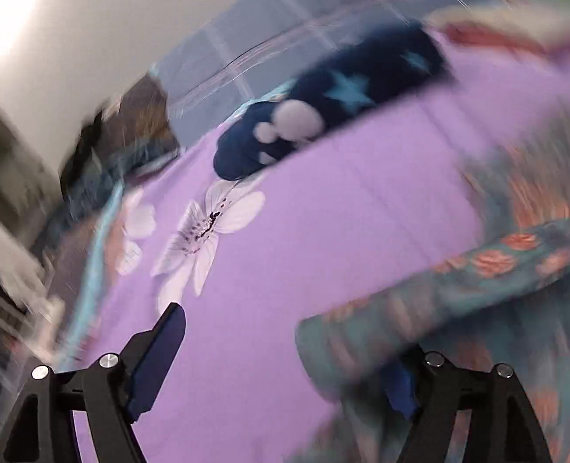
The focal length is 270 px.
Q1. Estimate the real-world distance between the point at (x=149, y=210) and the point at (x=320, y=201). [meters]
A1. 0.417

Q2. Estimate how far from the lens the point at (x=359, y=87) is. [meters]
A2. 0.282

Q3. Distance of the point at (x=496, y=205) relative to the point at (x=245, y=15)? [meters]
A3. 1.012

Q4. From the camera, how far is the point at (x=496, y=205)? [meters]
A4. 0.141

